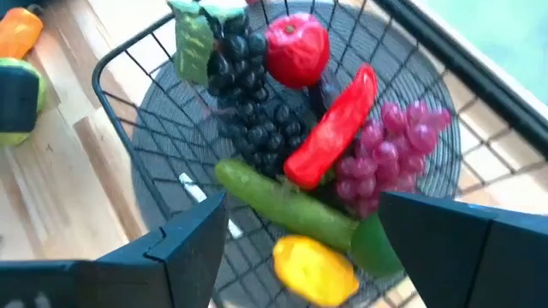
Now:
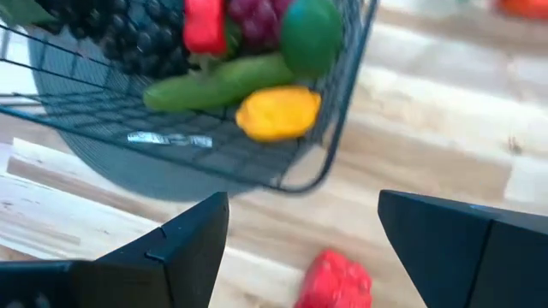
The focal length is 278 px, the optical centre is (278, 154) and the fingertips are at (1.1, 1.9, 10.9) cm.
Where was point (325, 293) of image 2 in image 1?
out of view
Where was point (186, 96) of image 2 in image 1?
[252, 193]
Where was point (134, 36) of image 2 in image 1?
[250, 122]
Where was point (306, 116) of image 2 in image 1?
[334, 298]
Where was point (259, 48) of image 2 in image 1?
[338, 203]
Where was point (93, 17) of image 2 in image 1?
[234, 92]
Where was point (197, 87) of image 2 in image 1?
[266, 194]
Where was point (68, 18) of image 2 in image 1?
[216, 85]
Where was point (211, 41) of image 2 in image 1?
[306, 180]
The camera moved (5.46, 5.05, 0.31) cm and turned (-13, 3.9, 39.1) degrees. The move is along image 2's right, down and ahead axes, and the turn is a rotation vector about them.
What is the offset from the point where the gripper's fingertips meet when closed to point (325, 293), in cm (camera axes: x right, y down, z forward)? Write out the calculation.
In image 1: out of view, so can't triangulate
Depth ≈ 23.7 cm
Right of the camera ≈ 4.0 cm
Down from the camera ≈ 12.0 cm
From the fingertips = (right, down, depth) − fingertips = (4.0, 12.0, 23.7) − (1.1, 1.9, 10.9) = (2.9, 10.1, 12.8) cm
Between the fingers? no
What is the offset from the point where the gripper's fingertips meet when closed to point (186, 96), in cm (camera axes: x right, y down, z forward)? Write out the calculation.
In image 1: (252, 193)
Lens distortion: small
Without the rotation = (252, 193) rotated by (13, -3.9, -39.1) degrees = (244, 148)
Disparity in x = 244 − 186 = 58 px
Pixels from centre = 244 − 278 = -34 px
Depth = (focal length × move right − pixels from centre × move ahead) / disparity = (278 × 5.46 − (-34) × 0.31) / 58 = (1517.88 − (-10.54)) / 58 = 1528.42 / 58 = 26.4 cm
Right of the camera = (x − centre x) × depth / focal length = (186 − 278) × 26.4 / 278 = -8.7 cm
Down from the camera = (y − centre y) × depth / focal length = (96 − 154) × 26.4 / 278 = -5.5 cm
From the fingertips = (right, down, depth) − fingertips = (-8.7, -5.5, 26.4) − (1.1, 1.9, 10.9) = (-9.8, -7.4, 15.5) cm
Between the fingers? no
